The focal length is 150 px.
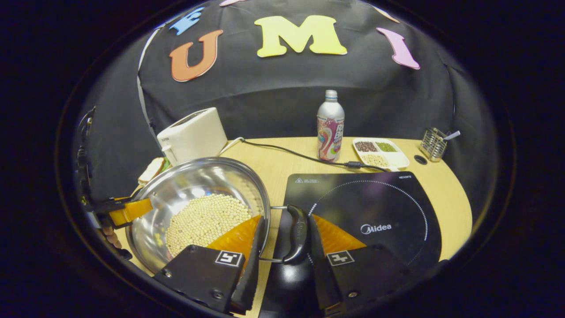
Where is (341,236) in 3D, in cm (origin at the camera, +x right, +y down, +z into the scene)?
(4.6, 6.7, 9.4)

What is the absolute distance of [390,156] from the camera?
0.329 meters

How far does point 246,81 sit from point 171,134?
40.0 centimetres

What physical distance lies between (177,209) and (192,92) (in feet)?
1.921

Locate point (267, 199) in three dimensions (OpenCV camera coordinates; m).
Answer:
(-0.020, 0.049, 0.163)

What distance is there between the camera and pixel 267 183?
0.330 metres

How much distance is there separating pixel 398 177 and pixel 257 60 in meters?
0.653

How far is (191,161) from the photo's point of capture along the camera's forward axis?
0.246m

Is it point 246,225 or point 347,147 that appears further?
point 347,147

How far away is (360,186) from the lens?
0.733ft

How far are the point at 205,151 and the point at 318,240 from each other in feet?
1.302

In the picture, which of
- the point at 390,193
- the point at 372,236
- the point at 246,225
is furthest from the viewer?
the point at 390,193

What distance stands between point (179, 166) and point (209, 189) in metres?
0.087

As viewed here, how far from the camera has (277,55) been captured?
0.417 m

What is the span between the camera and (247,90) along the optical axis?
0.514 m

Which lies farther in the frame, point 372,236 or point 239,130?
point 239,130

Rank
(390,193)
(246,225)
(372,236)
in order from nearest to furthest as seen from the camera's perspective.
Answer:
(246,225), (372,236), (390,193)

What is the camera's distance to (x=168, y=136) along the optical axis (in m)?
0.269

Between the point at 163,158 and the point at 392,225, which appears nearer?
the point at 392,225

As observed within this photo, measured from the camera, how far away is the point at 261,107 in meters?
0.561

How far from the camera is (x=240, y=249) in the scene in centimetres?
7.8

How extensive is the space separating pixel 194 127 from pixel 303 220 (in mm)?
362

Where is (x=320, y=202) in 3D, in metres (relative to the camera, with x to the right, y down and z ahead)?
(0.057, 0.070, 0.210)
